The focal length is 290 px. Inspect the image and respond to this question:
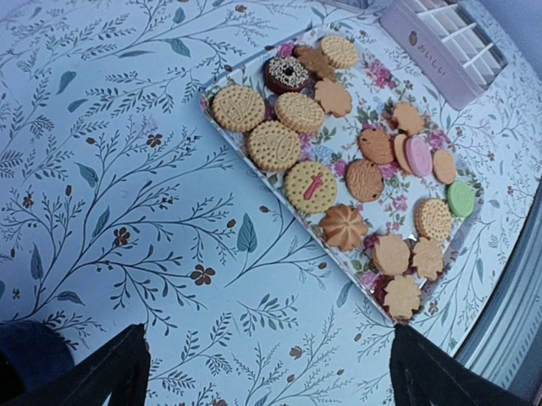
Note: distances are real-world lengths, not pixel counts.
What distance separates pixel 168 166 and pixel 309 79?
16.7 centimetres

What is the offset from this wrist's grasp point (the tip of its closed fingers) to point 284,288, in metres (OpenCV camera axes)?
(0.014, 0.024, 0.142)

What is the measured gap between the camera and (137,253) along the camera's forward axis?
219 mm

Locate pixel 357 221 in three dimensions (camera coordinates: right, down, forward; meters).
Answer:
(0.081, 0.020, 0.253)

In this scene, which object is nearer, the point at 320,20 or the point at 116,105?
the point at 116,105

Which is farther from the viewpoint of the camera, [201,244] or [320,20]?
[320,20]

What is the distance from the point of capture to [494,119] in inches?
14.12

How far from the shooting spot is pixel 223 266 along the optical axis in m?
0.23

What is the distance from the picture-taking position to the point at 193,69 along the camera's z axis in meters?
0.27

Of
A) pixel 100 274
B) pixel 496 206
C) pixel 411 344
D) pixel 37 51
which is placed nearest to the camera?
pixel 411 344

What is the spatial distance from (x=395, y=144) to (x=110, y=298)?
30.5 centimetres

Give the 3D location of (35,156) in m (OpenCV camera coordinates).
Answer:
(-0.225, -0.041, 0.215)

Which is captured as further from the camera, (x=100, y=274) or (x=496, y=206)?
(x=496, y=206)

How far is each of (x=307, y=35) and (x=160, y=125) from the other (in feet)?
0.64

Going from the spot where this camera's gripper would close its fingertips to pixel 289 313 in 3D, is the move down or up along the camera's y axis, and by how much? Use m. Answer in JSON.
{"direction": "down", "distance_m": 0.045}

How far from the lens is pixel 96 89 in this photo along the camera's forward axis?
9.55 inches

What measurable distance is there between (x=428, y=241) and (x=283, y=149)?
0.559 feet

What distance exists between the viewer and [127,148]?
23.7 cm

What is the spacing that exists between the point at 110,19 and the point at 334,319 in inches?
16.11

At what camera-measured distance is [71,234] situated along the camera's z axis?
209mm

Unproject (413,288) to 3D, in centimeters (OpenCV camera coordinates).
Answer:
(13.7, 8.4, 24.1)

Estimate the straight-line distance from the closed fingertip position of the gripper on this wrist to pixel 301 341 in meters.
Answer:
0.15

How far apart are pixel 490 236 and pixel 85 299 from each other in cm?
45.8

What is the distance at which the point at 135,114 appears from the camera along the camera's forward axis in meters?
0.24

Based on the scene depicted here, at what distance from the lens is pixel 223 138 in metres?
0.26

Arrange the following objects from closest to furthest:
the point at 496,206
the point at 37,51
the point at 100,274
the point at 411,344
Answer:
the point at 411,344 < the point at 100,274 < the point at 37,51 < the point at 496,206

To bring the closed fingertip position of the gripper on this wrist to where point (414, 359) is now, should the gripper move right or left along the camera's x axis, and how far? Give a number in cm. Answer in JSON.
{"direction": "right", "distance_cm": 4.5}
